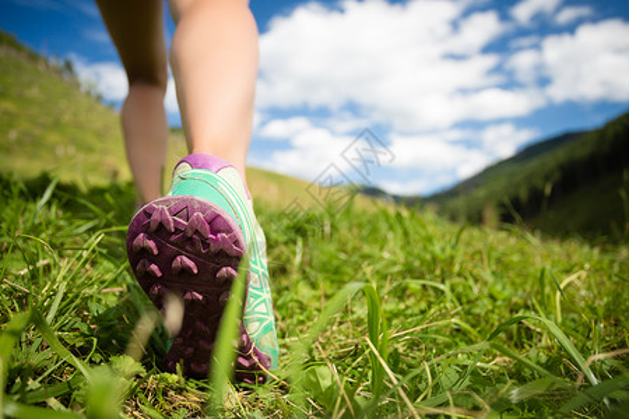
Input: depth from camera for the hiking shoe
Output: about 0.409 m
